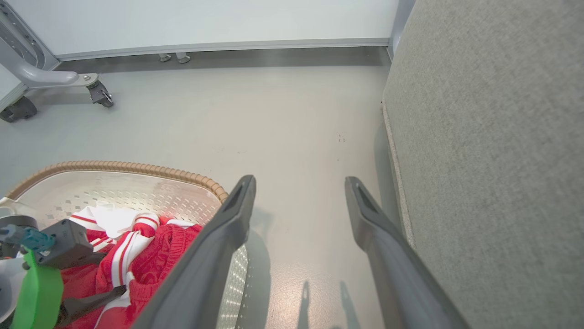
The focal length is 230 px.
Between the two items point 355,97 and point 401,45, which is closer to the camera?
point 401,45

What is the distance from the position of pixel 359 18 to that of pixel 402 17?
0.298 ft

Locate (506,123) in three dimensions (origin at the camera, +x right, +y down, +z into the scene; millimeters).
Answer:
(114, -22, 114)

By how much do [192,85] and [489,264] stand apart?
660mm

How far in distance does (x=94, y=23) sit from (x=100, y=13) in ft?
0.129

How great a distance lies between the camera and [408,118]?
0.763ft

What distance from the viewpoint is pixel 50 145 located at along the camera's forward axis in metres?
0.517

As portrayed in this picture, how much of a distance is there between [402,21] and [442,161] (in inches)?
17.91

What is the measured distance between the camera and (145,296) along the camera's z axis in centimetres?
24.0

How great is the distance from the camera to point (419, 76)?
212mm

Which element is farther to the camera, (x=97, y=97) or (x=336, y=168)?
(x=97, y=97)

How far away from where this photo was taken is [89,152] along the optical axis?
1.606ft

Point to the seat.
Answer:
[492, 160]

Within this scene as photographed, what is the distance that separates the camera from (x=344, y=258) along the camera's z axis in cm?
32.1

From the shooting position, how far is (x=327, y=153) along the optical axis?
430 millimetres

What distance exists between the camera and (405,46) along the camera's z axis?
0.843 ft

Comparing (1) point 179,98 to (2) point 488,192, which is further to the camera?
(1) point 179,98

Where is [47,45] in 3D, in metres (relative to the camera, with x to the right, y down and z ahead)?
(-0.690, -0.340, 0.584)
